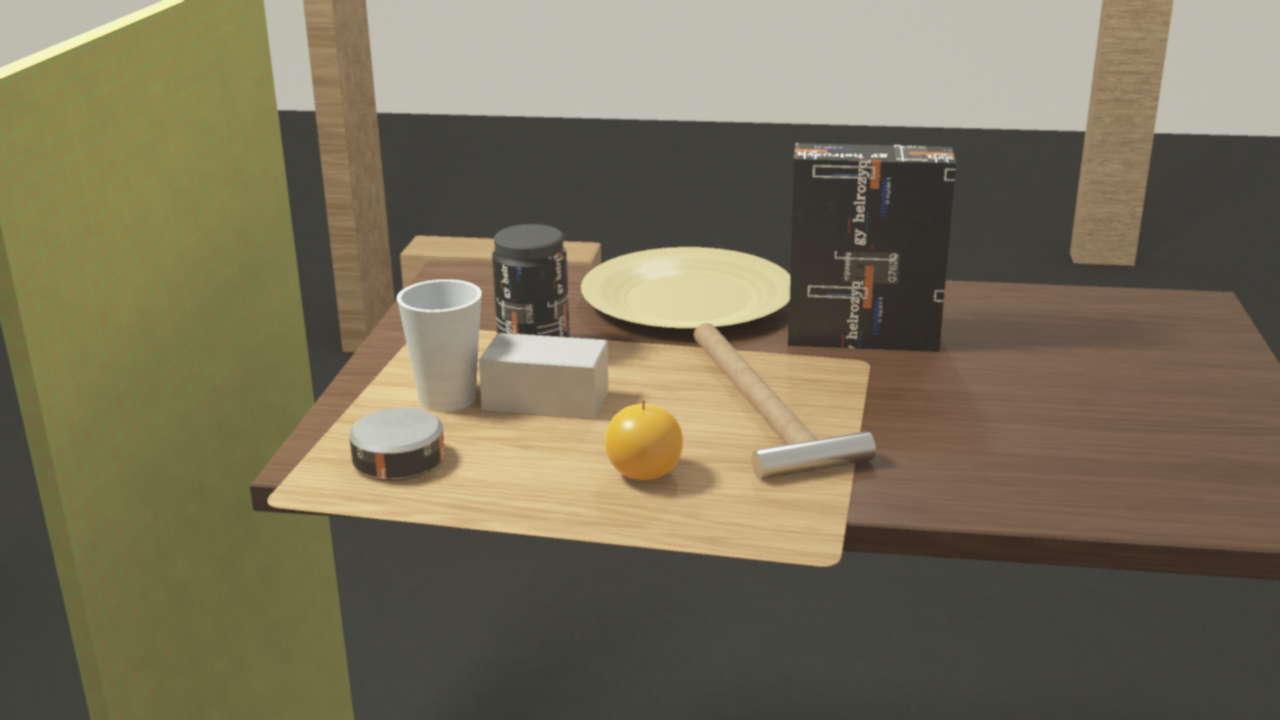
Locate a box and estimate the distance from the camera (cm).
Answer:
(870, 246), 143.5 cm

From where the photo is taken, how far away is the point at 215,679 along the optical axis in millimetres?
1610

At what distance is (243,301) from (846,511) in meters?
0.815

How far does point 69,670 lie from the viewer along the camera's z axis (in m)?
2.491

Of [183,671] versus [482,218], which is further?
[482,218]

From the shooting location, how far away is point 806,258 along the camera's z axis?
1.450 metres

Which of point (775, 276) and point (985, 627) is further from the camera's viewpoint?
point (985, 627)

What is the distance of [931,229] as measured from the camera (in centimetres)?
141.9

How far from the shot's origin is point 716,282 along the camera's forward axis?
1.654 meters

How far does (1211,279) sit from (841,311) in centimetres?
305.9

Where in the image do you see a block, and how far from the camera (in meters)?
(544, 376), 1.331 meters

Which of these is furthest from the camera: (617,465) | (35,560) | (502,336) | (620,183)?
(620,183)

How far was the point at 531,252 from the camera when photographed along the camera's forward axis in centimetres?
140.0

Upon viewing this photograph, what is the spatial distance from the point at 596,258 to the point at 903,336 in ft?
4.811

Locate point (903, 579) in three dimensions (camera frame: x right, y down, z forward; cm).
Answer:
(52.0, 43.3, 272.0)

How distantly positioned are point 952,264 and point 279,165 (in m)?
2.917

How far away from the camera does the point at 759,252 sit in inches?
172.64

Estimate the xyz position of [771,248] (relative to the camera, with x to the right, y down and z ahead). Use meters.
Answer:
(0.421, -0.357, 4.417)

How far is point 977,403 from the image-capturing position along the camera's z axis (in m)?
1.365
